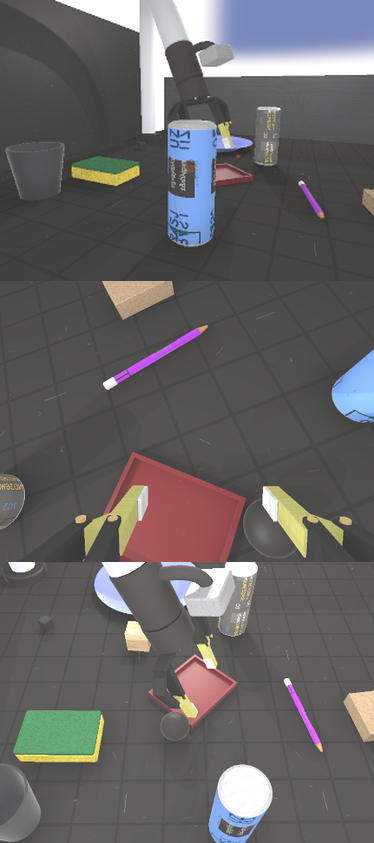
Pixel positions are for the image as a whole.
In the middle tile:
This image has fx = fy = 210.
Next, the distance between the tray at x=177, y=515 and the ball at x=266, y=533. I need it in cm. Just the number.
7.8

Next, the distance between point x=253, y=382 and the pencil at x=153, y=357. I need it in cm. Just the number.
11.5

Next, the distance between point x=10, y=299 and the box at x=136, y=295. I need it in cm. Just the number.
20.2

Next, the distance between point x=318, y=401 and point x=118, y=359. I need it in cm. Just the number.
22.9

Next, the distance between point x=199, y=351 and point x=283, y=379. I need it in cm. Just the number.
9.9

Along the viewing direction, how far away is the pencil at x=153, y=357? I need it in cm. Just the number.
24.2

